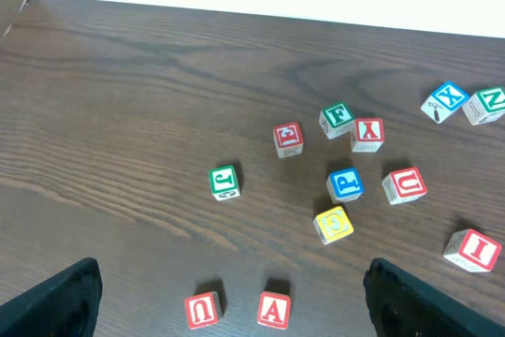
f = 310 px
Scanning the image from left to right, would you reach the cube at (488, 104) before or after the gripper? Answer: after
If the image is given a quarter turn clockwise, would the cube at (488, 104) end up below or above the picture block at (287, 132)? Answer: below
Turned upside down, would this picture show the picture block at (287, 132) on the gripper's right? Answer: no
